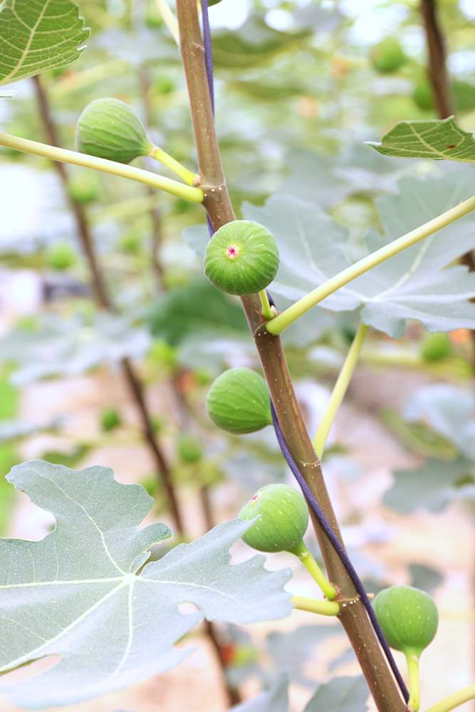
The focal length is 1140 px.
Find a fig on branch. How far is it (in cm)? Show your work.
Pixel: (112, 132)
Edge pixels: (79, 117), (153, 150)
Apparent size = √((153 - 79)² + (150 - 117)²) = 81 px
True size ≈ 3.6 cm
Depth = focal length × true size / apparent size = 1140 × 3.6 / 81 = 50.7 cm
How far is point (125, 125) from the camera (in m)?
0.500
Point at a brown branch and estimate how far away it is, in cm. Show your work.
Pixel: (107, 305)
Edge pixels: (33, 80), (182, 532)
Apparent size = √((182 - 33)² + (532 - 80)²) = 476 px
True size ≈ 47.3 cm
Depth = focal length × true size / apparent size = 1140 × 47.3 / 476 = 113.3 cm
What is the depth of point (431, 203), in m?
0.609
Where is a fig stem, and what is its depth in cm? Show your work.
Pixel: (340, 389)
Edge pixels: (317, 454), (365, 325)
Apparent size = √((365 - 317)² + (454 - 325)²) = 138 px
True size ≈ 6.3 cm
Depth = focal length × true size / apparent size = 1140 × 6.3 / 138 = 52.0 cm
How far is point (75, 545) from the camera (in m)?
0.470
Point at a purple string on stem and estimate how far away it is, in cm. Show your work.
Pixel: (281, 438)
Edge pixels: (201, 0), (406, 698)
Apparent size = √((406 - 201)² + (698 - 0)²) = 727 px
True size ≈ 31.0 cm
Depth = focal length × true size / apparent size = 1140 × 31.0 / 727 = 48.6 cm
